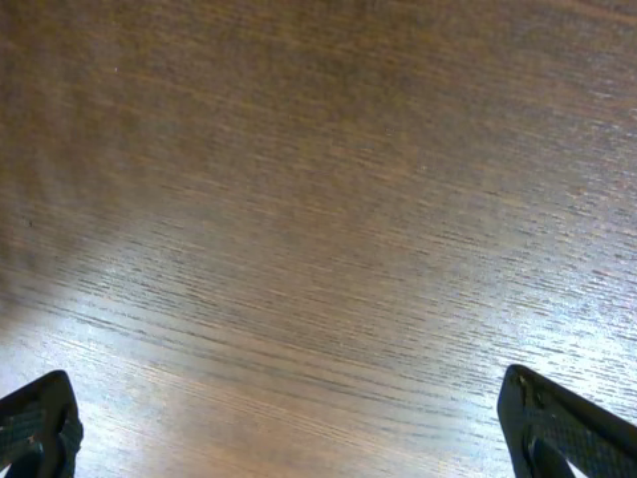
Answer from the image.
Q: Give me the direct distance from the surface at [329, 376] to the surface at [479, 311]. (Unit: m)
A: 0.068 meters
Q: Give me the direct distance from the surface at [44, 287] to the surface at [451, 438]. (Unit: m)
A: 0.196 meters
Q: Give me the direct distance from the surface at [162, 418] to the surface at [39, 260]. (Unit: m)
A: 0.101 meters
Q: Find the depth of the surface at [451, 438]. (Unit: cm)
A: 19.2 centimeters
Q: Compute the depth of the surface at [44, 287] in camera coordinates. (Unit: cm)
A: 19.0 centimeters
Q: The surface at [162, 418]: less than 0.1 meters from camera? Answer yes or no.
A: no
